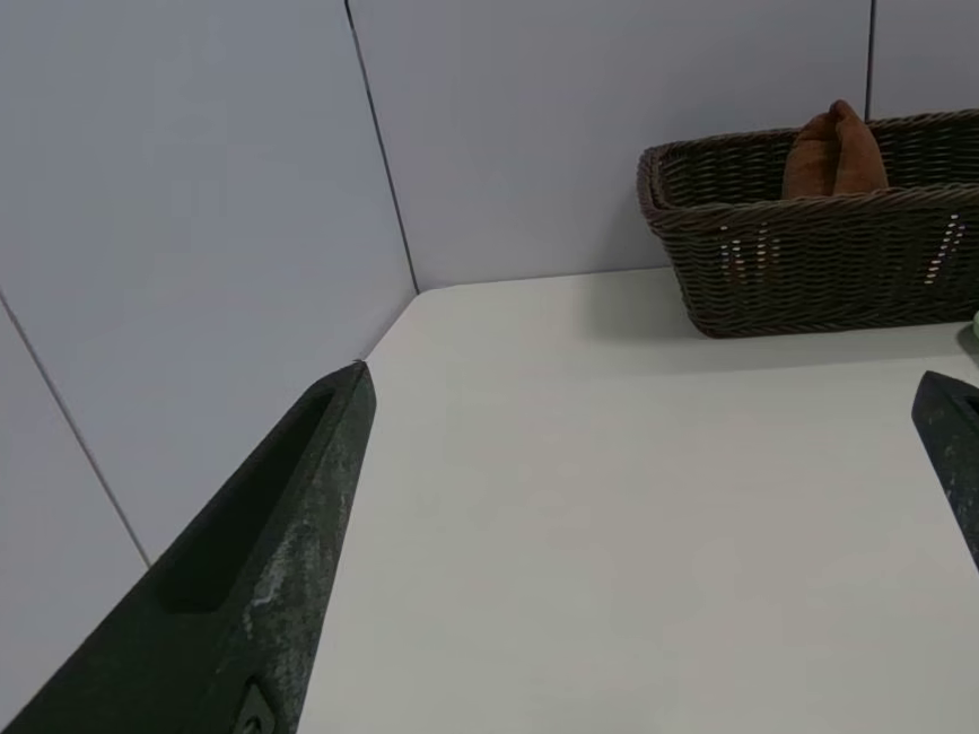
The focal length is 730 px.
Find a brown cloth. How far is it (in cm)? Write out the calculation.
Pixel: (833, 162)
Opposite edges: (790, 150), (876, 144)
Size in pixels = sqrt((876 - 790)^2 + (150 - 144)^2) = 86 px
True size ≈ 6.1 cm
Distance from the camera = focal length * true size / size in pixels = 730 * 6.1 / 86 = 51.8 cm
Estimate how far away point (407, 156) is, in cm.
63.0
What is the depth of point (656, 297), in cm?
59.8
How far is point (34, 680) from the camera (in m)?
0.27
